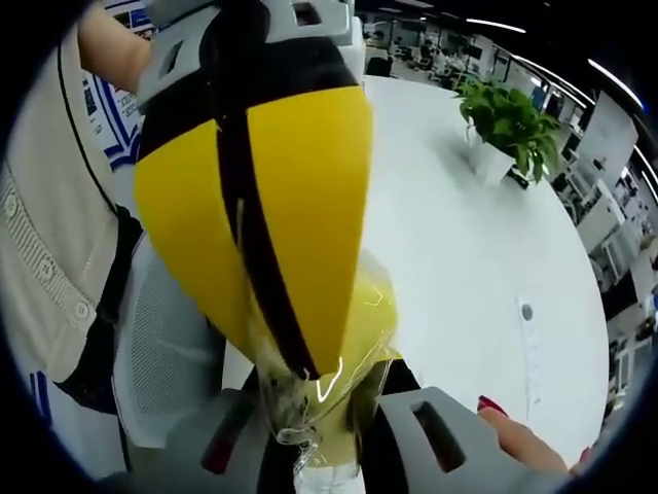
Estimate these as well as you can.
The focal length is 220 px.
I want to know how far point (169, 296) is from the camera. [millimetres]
252

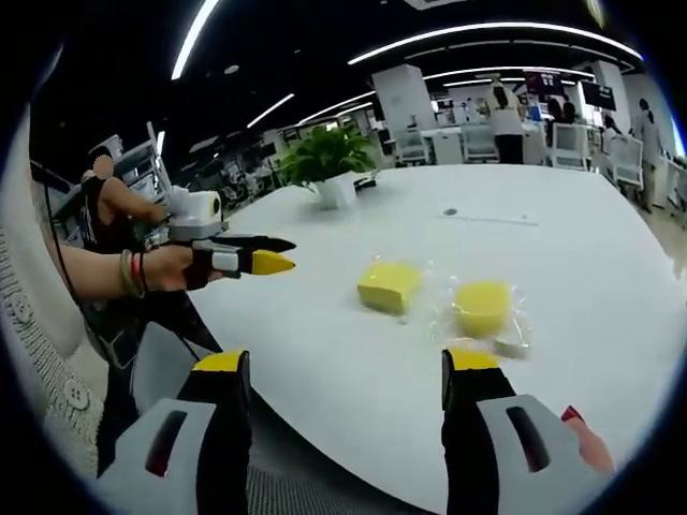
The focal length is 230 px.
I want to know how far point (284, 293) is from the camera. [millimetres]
488

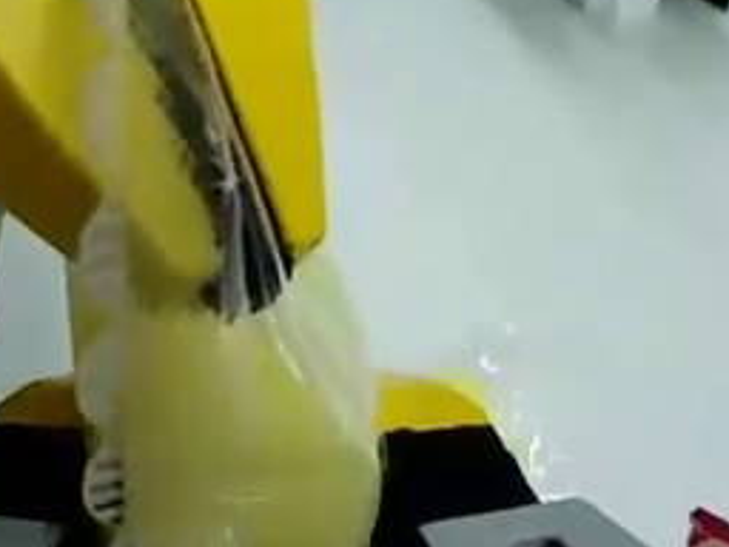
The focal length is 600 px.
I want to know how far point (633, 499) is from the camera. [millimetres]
335

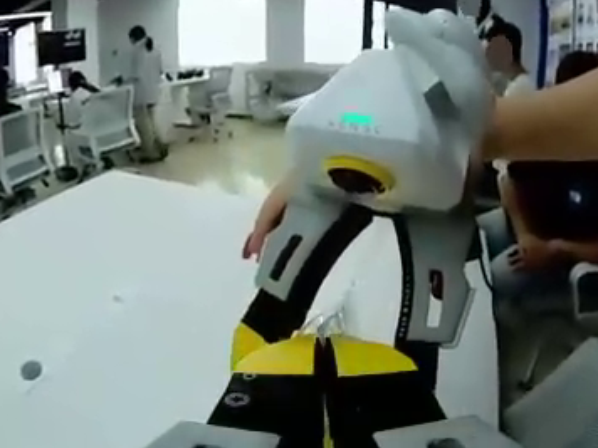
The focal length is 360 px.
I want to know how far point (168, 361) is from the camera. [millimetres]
451

